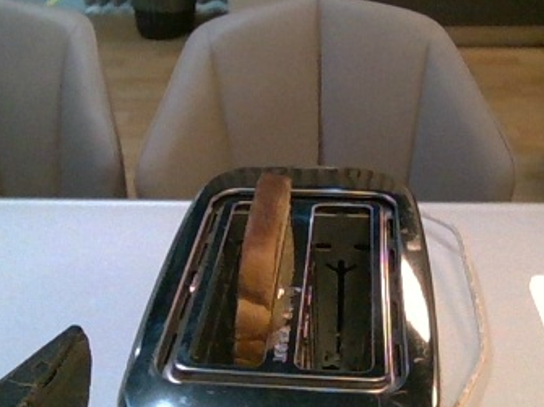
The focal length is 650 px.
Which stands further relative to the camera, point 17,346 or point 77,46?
point 77,46

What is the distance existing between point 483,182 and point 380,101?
183 millimetres

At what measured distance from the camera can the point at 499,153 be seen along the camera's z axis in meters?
0.827

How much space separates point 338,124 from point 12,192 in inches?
20.46

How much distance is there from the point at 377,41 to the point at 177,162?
32.3cm

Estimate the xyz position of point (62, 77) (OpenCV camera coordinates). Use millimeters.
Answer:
(-299, -181, 938)

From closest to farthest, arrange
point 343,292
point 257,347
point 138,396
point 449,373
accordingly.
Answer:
point 138,396, point 257,347, point 343,292, point 449,373

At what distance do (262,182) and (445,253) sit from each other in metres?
0.351

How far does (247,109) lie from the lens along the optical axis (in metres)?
0.903

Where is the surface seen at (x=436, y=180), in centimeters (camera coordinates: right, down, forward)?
(22.6, -3.1, 88.3)

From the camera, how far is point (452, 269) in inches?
25.80

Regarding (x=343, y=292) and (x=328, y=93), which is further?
(x=328, y=93)

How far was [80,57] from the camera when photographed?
92.5 centimetres

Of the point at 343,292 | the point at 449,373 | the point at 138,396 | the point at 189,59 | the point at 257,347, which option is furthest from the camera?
the point at 189,59

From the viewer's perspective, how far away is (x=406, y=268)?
1.205ft

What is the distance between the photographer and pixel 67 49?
93.4 centimetres

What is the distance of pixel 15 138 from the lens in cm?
99.5

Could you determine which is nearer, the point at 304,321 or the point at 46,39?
the point at 304,321

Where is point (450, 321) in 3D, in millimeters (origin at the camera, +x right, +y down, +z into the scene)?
(166, 110, 591)

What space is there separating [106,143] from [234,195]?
50.1 cm

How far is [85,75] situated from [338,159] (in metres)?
0.376

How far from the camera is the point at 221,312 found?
36.1 centimetres

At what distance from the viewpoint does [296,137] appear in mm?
924
